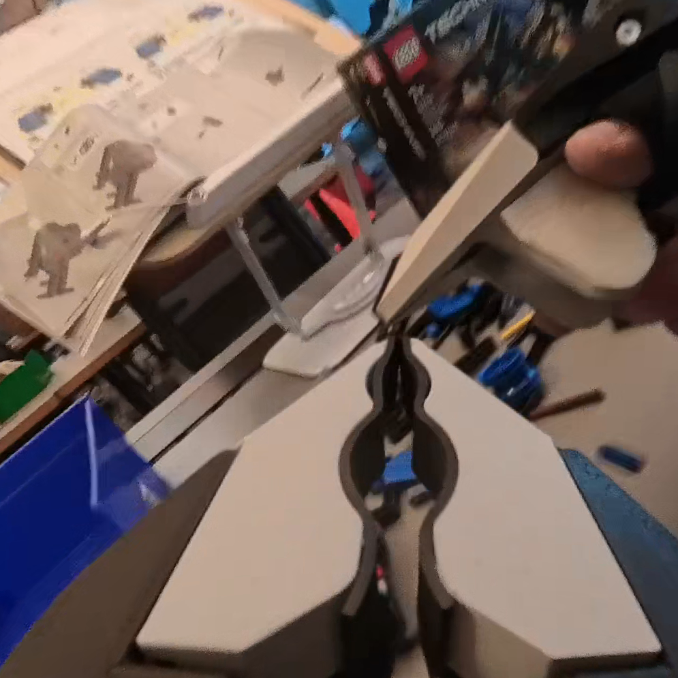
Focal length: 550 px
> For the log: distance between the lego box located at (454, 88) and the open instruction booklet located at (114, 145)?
275 millimeters
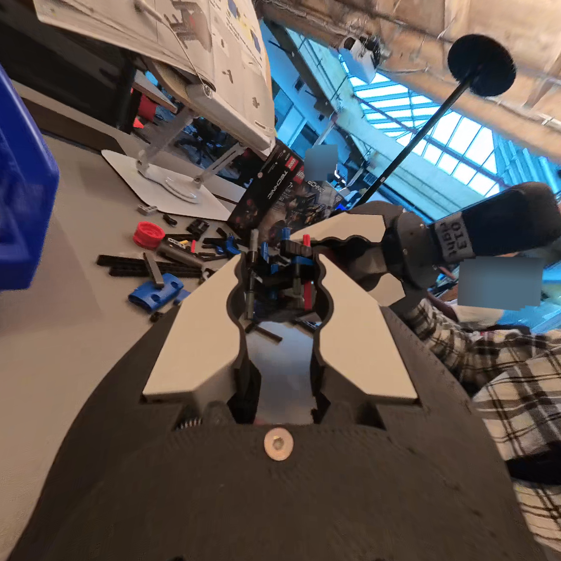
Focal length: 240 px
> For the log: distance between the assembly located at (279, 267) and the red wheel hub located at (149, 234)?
228 millimeters
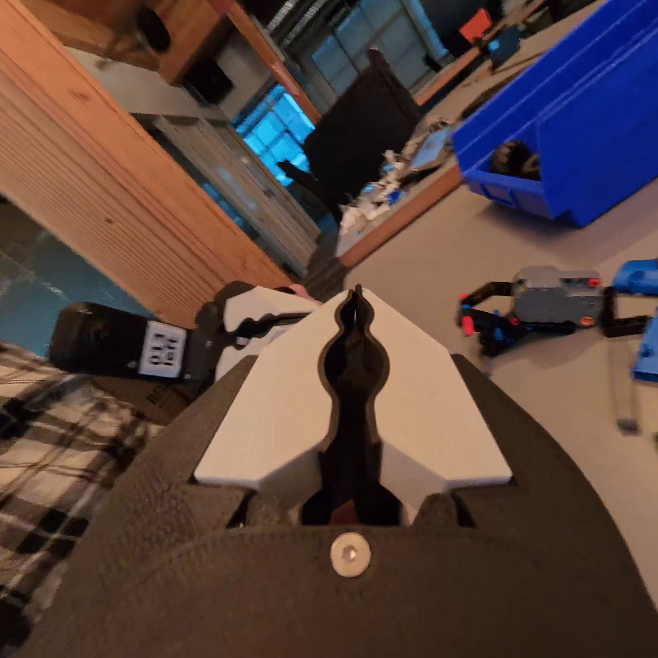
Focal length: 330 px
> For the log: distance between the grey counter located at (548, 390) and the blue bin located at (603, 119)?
202 millimeters
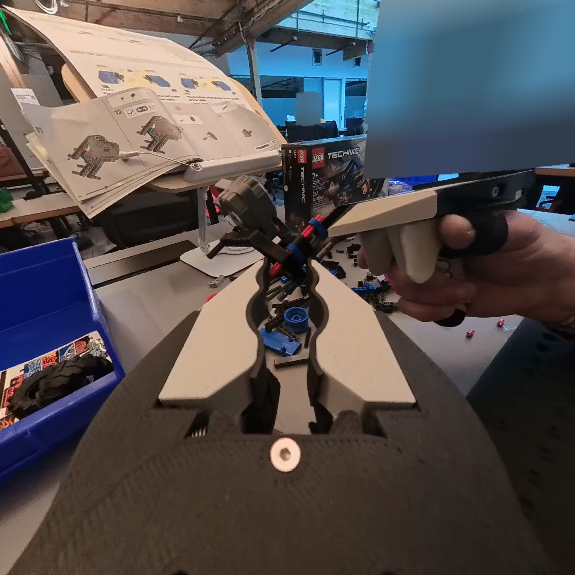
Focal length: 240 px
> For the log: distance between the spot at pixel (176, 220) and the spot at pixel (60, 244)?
1153 millimeters
